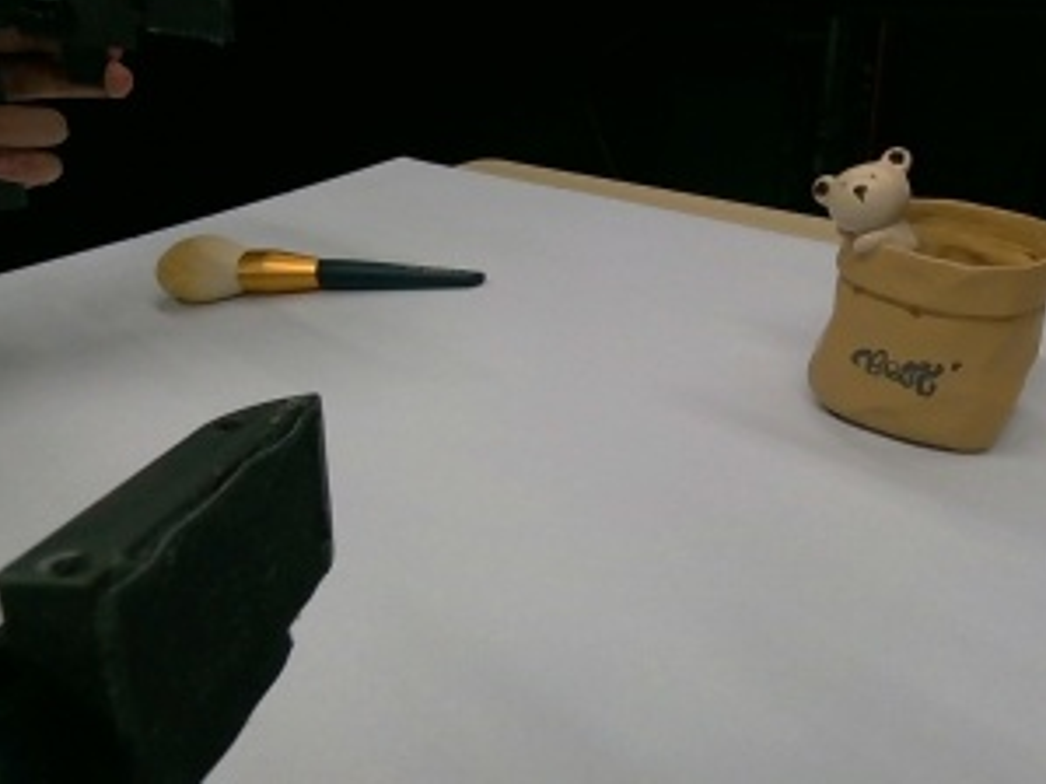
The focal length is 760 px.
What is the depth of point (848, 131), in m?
1.76
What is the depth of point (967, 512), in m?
0.26
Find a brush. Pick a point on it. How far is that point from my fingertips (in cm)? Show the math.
Where the fingertips would meet: at (674, 422), depth ≈ 11.2 cm
Brush: at (211, 267), depth ≈ 43.5 cm
Ahead = object depth − fingertip depth = 43.5 − 11.2 = 32.3 cm
Right of the fingertips ≈ -24.0 cm
Down from the fingertips ≈ -6.5 cm
Distance = √(ahead² + right² + down²) = √(32.3² + (-24.0)² + (-6.5)²) = 40.8 cm
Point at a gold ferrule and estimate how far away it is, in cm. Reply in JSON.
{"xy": [274, 271], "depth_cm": 44.4}
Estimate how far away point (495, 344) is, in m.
0.39
